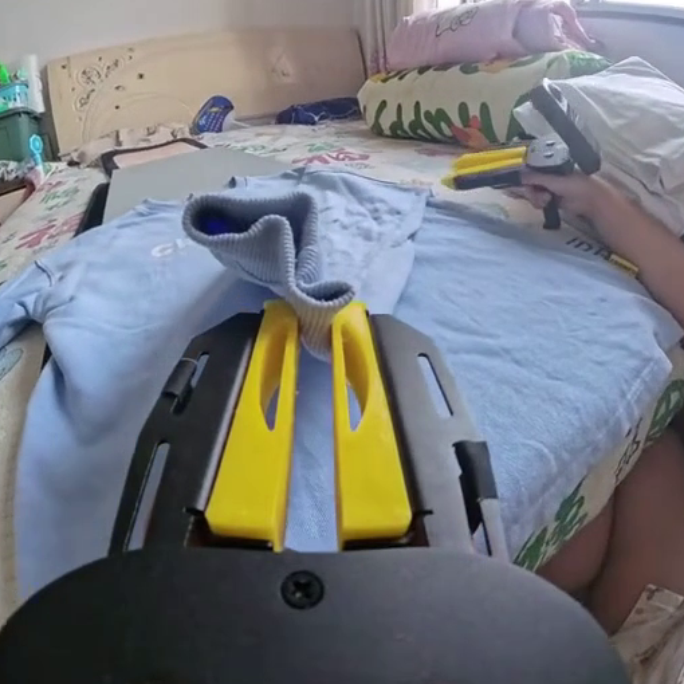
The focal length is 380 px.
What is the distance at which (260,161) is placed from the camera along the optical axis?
3.065ft

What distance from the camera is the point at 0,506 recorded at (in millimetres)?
175

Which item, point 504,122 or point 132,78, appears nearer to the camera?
point 504,122

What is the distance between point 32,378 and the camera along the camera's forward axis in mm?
280

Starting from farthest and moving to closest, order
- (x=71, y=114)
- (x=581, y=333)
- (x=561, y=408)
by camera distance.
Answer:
(x=71, y=114)
(x=581, y=333)
(x=561, y=408)

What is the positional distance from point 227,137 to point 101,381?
1.65 m

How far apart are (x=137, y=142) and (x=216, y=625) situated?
201.8 cm

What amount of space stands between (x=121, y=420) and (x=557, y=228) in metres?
0.57

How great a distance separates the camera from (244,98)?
1.87 meters

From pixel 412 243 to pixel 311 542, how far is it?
1.115ft

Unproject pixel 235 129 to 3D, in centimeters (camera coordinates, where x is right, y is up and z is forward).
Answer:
(-57.9, 115.9, 180.6)

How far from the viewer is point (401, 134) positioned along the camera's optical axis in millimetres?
1254

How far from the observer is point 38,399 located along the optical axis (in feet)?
0.72

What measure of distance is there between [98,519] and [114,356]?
14.3 cm

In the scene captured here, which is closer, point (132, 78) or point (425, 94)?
point (425, 94)

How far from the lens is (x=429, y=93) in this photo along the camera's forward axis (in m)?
1.06

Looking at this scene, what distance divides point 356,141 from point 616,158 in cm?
97.7

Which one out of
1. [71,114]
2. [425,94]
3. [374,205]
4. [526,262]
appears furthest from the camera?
[71,114]

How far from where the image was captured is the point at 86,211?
0.70 metres

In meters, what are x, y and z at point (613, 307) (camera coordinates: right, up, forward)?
(0.258, 0.025, 0.307)

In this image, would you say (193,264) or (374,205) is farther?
(374,205)

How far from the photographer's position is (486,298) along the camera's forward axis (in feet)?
1.09

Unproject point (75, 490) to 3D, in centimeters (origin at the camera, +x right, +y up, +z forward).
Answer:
(-15.2, -9.1, 17.9)
